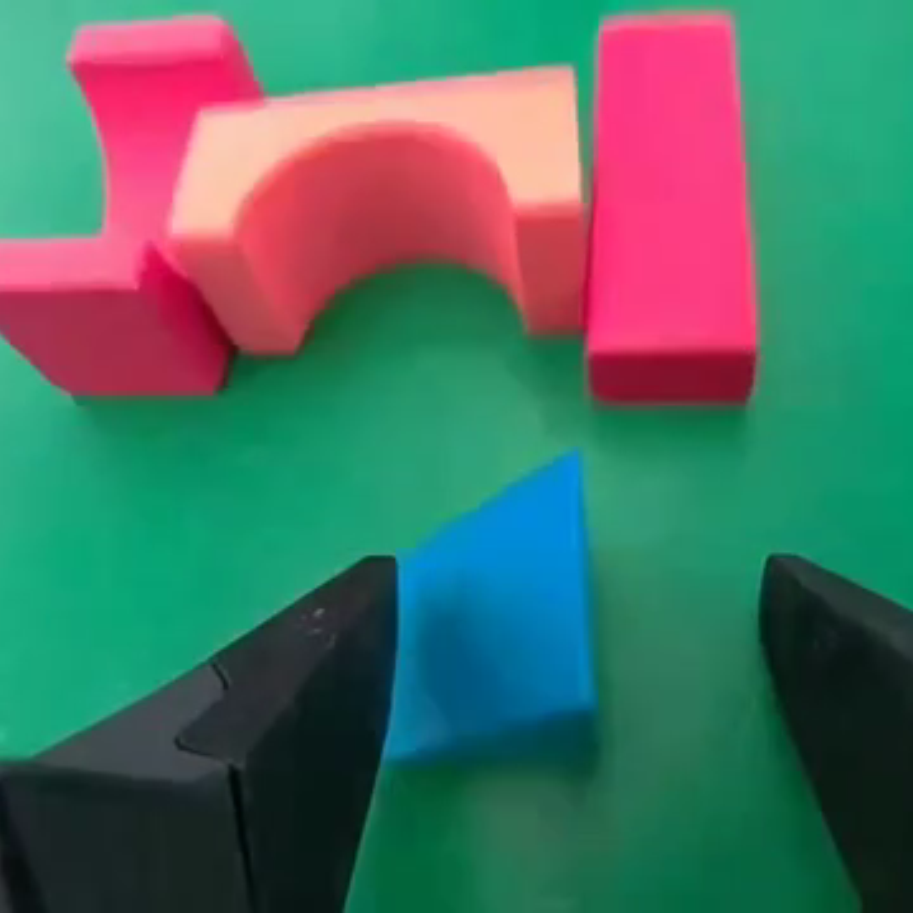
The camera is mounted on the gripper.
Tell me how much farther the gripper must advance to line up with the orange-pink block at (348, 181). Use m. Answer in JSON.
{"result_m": 0.041}

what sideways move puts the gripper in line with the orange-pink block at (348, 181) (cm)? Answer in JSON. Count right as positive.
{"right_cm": -3.5}

